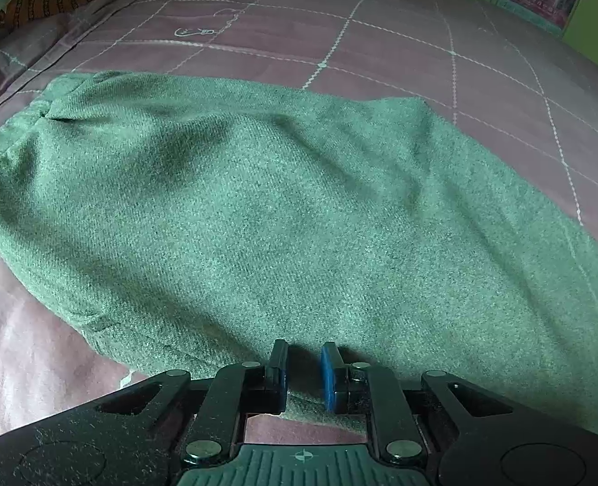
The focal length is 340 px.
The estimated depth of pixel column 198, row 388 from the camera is 3.5 inches.
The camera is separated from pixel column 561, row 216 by 9.1 inches.
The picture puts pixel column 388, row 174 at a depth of 8.9 inches.
